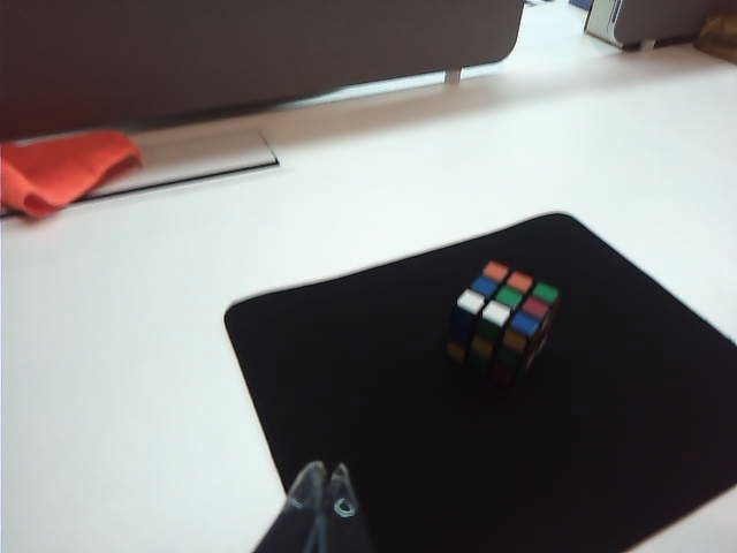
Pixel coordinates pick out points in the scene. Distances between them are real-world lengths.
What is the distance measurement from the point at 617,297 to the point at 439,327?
6.43 inches

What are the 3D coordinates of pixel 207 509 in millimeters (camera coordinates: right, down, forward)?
(-101, 137, 311)

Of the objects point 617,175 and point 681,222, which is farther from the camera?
point 617,175

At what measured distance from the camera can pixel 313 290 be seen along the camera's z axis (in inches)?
17.75

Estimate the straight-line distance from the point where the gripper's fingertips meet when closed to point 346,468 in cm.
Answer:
24.9

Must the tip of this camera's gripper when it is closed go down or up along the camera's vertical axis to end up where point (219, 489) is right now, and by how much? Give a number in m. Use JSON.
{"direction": "down", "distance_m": 0.091}

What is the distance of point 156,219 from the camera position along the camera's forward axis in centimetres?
52.3

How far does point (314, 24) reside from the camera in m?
0.645

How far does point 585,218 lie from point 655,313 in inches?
5.59

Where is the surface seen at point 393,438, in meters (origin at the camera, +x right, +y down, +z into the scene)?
(0.010, 0.106, 0.347)

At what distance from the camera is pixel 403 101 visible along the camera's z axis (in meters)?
0.748

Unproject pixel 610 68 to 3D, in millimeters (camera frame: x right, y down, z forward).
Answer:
(383, -345, 867)

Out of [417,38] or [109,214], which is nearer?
[109,214]

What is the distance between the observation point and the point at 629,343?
415 mm

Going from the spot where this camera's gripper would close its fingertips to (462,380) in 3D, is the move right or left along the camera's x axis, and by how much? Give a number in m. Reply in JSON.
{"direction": "right", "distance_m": 0.071}

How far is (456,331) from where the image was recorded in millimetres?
377

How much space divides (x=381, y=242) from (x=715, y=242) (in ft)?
1.092

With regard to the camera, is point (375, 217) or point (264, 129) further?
point (264, 129)

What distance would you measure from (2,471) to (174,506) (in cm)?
11.3

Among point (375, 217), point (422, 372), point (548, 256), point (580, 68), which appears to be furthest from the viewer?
point (580, 68)

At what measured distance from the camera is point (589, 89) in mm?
801

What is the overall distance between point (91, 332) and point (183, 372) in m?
0.089

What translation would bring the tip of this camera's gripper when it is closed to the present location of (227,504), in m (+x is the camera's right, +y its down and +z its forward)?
(-0.081, 0.097, 0.219)

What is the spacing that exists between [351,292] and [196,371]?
141 millimetres

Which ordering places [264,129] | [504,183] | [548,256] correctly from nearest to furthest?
[548,256] < [504,183] < [264,129]

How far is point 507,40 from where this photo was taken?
78.5 centimetres

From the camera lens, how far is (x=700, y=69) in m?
0.880
